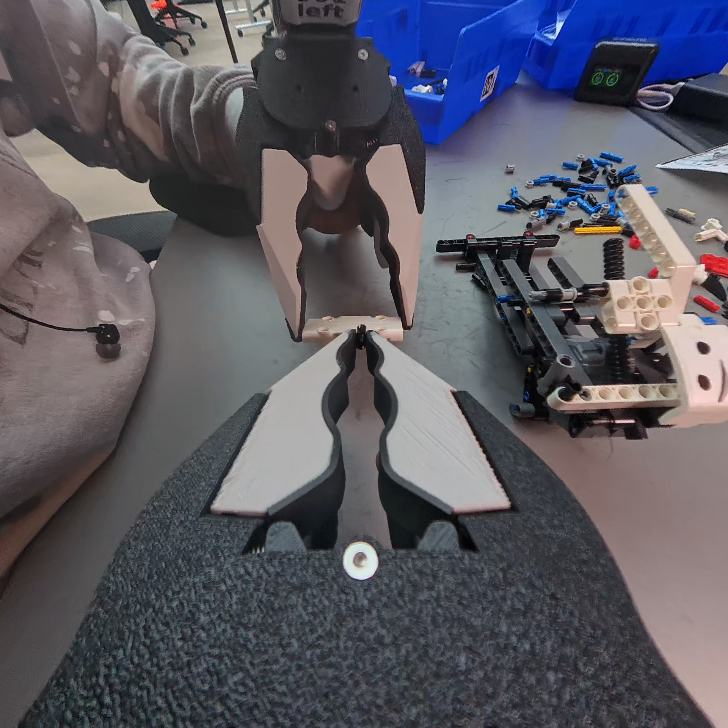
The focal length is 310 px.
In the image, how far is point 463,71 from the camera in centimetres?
33.6

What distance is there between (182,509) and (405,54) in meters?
0.733

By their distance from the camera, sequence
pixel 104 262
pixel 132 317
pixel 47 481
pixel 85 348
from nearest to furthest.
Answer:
pixel 47 481 < pixel 85 348 < pixel 132 317 < pixel 104 262

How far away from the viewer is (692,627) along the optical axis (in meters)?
0.130

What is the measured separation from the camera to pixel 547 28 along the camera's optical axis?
1.658 feet

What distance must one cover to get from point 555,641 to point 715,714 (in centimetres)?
16.0

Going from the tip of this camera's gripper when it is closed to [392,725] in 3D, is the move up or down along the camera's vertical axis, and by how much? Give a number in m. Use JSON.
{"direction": "down", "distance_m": 0.058}

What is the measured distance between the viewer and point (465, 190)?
0.327 metres

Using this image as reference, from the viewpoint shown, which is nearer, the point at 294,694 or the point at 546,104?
the point at 294,694

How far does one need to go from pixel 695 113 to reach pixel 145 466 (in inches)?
27.82

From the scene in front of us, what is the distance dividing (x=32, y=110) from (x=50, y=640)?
1.286 feet

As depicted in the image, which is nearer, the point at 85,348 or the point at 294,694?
the point at 294,694

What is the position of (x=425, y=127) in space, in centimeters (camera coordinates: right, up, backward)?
(7.5, 28.8, -37.3)

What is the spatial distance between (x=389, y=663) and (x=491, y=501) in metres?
0.035

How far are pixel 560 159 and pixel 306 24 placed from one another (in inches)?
12.95

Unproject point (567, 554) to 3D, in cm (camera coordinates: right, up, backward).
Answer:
(3.7, -3.5, -5.6)

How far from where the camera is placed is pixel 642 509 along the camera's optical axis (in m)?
0.155

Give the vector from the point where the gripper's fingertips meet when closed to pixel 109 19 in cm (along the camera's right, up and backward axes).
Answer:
(-22.2, 28.6, -11.3)

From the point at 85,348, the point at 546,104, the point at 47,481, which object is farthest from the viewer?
the point at 546,104

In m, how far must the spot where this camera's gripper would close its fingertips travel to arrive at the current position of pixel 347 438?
0.067

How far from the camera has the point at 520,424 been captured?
0.183 meters

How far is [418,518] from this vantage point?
0.231 feet

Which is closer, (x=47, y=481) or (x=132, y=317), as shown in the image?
(x=47, y=481)

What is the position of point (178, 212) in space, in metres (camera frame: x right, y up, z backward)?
(-0.196, 0.160, -0.321)

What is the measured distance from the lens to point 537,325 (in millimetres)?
169

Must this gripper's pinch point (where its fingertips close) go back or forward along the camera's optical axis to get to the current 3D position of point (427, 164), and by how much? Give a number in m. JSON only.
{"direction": "forward", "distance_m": 0.210}

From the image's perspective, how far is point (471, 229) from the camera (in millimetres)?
289
